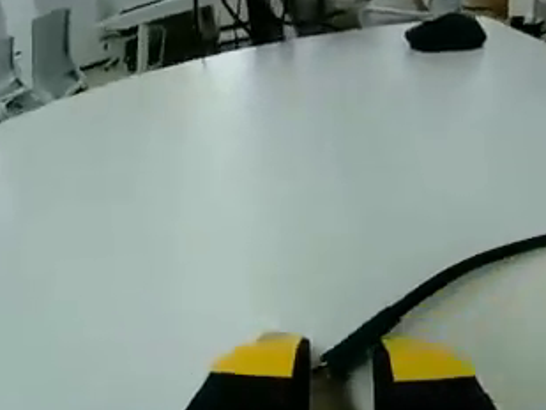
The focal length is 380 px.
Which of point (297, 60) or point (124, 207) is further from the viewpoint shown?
point (297, 60)

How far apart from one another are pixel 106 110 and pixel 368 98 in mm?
292

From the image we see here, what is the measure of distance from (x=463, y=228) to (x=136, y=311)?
156 millimetres

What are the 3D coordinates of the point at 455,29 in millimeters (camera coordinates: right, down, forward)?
(193, -189, 336)

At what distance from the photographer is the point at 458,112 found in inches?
9.33

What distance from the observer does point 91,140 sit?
0.330 metres

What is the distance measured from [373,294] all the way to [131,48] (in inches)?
84.10

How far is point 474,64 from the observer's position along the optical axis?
29.9 cm

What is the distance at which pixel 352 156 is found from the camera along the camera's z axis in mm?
221

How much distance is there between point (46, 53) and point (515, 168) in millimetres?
2010

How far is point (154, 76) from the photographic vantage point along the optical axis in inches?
17.97

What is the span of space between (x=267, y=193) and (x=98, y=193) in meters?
0.131

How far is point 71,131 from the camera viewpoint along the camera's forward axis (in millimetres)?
367

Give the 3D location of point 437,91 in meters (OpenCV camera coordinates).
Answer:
(0.131, -0.091, 0.270)

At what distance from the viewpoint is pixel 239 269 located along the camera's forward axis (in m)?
0.170

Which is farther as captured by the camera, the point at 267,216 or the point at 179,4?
the point at 179,4

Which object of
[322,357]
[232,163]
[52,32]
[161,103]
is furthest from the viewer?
[52,32]

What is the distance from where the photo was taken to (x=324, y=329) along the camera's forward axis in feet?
0.447

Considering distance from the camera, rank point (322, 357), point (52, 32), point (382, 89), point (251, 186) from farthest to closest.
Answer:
point (52, 32), point (382, 89), point (251, 186), point (322, 357)

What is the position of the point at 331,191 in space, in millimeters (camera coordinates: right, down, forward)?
(31, -7, 199)

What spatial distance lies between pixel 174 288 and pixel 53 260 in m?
0.095

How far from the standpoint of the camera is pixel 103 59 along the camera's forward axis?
3849mm

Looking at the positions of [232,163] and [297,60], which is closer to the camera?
[232,163]
